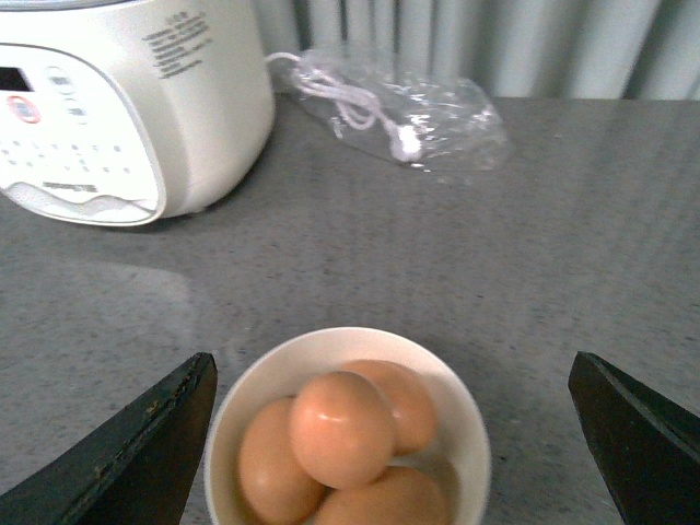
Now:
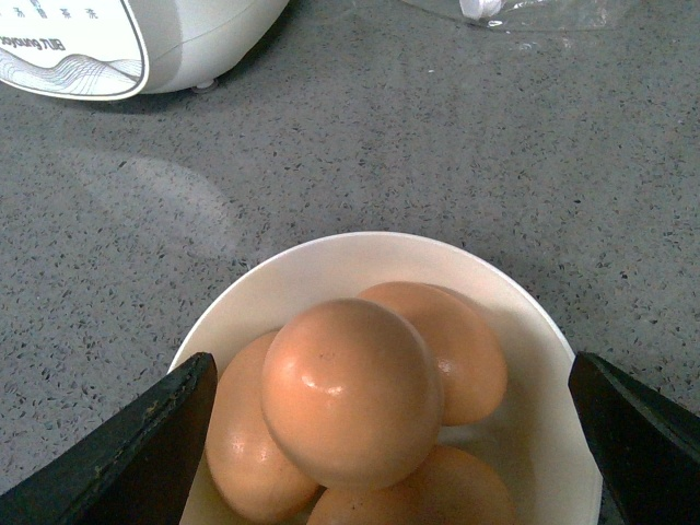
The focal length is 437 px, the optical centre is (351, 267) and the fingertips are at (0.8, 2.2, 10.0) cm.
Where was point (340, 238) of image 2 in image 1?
[325, 332]
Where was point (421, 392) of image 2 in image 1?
[385, 426]
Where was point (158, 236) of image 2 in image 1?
[170, 333]
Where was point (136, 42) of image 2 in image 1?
[157, 188]
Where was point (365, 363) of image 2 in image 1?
[355, 405]
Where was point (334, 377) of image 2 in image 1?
[338, 412]
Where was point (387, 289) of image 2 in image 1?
[358, 364]
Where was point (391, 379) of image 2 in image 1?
[369, 413]
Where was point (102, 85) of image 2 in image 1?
[121, 216]
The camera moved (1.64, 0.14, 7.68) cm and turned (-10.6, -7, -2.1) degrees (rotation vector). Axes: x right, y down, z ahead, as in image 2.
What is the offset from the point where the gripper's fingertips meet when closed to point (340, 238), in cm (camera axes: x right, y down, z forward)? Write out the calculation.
Same point in image 1: (325, 332)
Lens distortion: small
Without the rotation = (325, 332) rotated by (10.6, 7, 2.1) degrees = (378, 251)
Disparity in x = 378 − 340 = 38 px
Pixels from centre = 378 − 351 = 27 px
Depth = (focal length × move right − pixels from centre × move ahead) / disparity = (437 × 1.64 − 27 × 7.68) / 38 = (716.68 − 207.36) / 38 = 509.32 / 38 = 13.4 cm
Right of the camera = (x − centre x) × depth / focal length = (340 − 351) × 13.4 / 437 = -0.3 cm
Down from the camera = (y − centre y) × depth / focal length = (238 − 267) × 13.4 / 437 = -0.9 cm
Offset = (right, down, depth) − fingertips = (-0.3, -0.9, 13.4) − (0.8, 2.2, 10.0) = (-1.1, -3.1, 3.4) cm
Is that point where the fingertips would close? no
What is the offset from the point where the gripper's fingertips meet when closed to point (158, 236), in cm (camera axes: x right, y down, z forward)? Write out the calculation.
Same point in image 1: (170, 333)
Lens distortion: small
Without the rotation = (170, 333) rotated by (10.6, 7, 2.1) degrees = (231, 245)
Disparity in x = 231 − 158 = 73 px
Pixels from centre = 231 − 351 = -120 px
Depth = (focal length × move right − pixels from centre × move ahead) / disparity = (437 × 1.64 − (-120) × 7.68) / 73 = (716.68 − (-921.6)) / 73 = 1638.28 / 73 = 22.4 cm
Right of the camera = (x − centre x) × depth / focal length = (158 − 351) × 22.4 / 437 = -9.9 cm
Down from the camera = (y − centre y) × depth / focal length = (236 − 267) × 22.4 / 437 = -1.6 cm
Offset = (right, down, depth) − fingertips = (-9.9, -1.6, 22.4) − (0.8, 2.2, 10.0) = (-10.7, -3.8, 12.4) cm
Is that point where the fingertips would close? no
